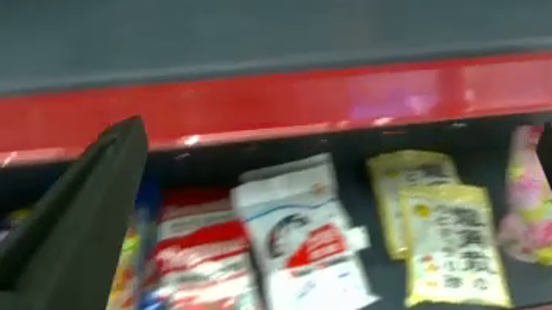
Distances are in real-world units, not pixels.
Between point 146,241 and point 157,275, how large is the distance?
55mm

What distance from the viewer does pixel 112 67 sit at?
13.03 inches

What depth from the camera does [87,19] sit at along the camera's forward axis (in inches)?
15.02

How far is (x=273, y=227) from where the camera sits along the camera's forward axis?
2.257ft

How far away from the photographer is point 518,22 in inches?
13.86

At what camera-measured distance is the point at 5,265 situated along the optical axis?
83 mm

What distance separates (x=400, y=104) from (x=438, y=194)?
452 mm

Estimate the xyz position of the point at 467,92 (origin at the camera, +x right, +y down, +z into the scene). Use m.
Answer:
(0.129, -0.042, 0.336)

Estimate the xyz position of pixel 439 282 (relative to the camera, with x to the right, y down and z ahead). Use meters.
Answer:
(0.214, 0.168, 0.651)

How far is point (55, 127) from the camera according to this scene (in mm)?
322

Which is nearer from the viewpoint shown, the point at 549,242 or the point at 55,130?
the point at 55,130

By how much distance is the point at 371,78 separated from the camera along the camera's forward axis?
1.071ft

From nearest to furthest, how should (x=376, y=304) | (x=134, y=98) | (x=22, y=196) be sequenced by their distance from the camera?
1. (x=134, y=98)
2. (x=376, y=304)
3. (x=22, y=196)

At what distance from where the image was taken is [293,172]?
0.727 meters

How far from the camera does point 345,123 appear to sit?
0.335 meters

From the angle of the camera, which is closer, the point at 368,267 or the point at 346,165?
the point at 368,267

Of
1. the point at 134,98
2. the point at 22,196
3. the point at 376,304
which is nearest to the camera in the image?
the point at 134,98

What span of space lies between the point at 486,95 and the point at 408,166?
47.2 centimetres

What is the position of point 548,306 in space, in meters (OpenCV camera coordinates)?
(0.362, 0.202, 0.650)

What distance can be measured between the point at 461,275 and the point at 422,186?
6.02 inches

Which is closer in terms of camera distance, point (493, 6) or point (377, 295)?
point (493, 6)

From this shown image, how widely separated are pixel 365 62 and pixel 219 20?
114 mm

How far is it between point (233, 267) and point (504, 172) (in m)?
0.468
